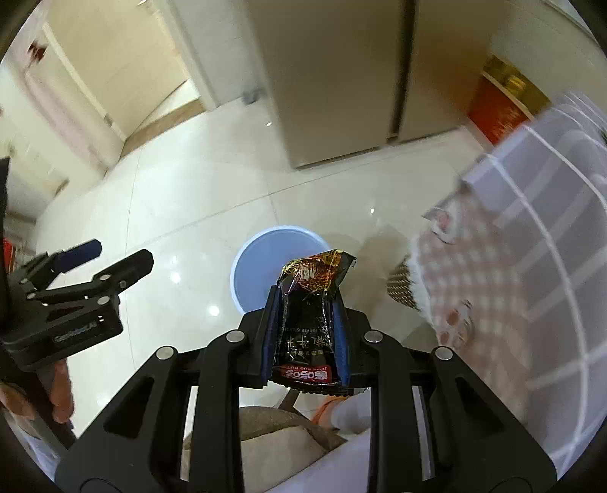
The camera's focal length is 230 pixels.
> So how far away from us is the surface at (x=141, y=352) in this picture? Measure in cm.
71.0 cm
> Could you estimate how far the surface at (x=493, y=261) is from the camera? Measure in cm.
15.6 cm
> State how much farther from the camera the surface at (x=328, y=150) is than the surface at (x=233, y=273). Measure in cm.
34.4 cm
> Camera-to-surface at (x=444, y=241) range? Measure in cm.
22.1 cm
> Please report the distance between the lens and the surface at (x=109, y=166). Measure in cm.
121.4 cm
